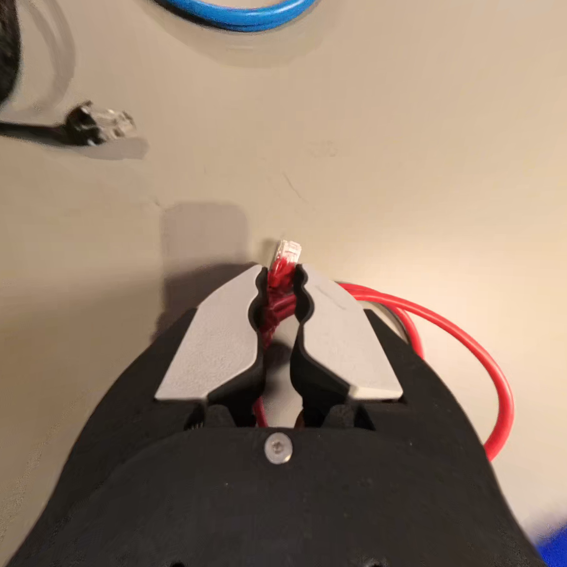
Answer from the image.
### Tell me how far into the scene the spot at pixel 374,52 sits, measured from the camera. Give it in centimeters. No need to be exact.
Looks like 15 centimeters.

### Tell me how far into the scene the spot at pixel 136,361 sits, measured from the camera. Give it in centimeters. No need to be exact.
Looks like 7 centimeters.

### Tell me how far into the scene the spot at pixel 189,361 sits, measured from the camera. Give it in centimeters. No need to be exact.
Looks like 7 centimeters.

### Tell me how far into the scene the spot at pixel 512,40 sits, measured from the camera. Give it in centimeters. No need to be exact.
Looks like 17 centimeters.

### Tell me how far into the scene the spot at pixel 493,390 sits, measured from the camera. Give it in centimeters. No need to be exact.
Looks like 18 centimeters.

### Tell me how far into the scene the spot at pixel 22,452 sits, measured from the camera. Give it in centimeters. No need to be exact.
Looks like 13 centimeters.

